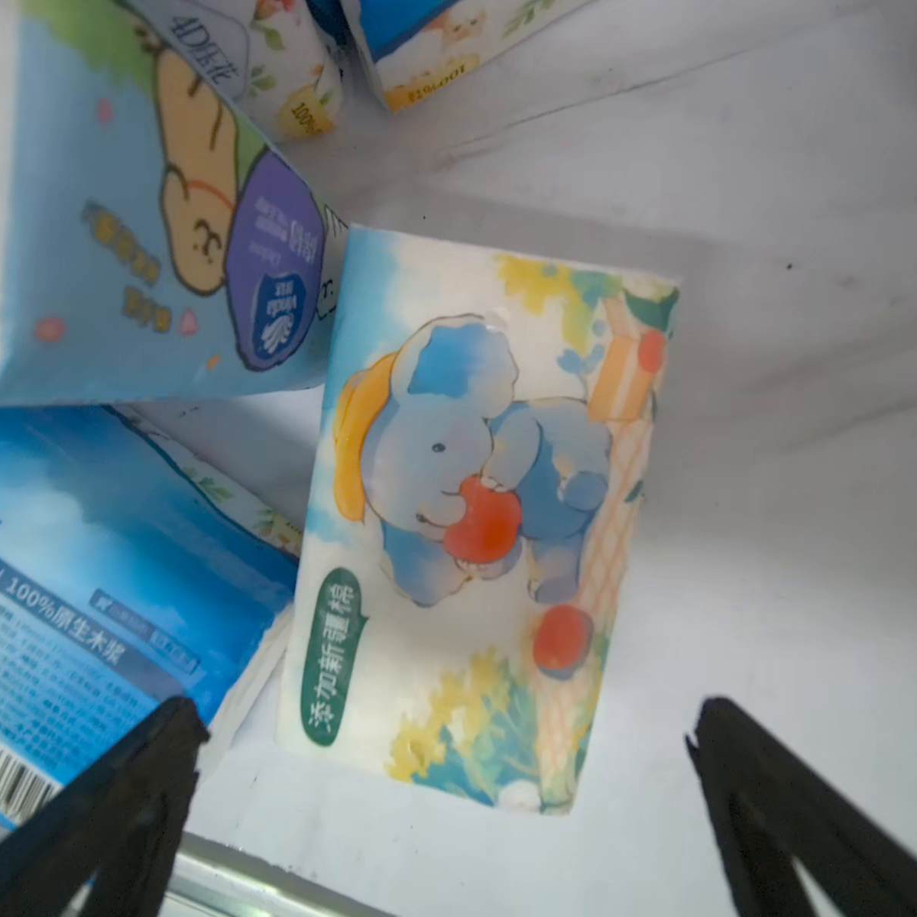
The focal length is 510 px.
Q: The elephant-printed tissues — how wide is it in reality (cm)? No need to be exact.
A: about 8 centimeters
Q: What is the depth value of the elephant-printed tissues (cm)? No need to be exact.
A: about 13 centimeters
Q: How big is the elephant-printed tissues along its longest side (cm)? No need to be exact.
A: about 13 centimeters
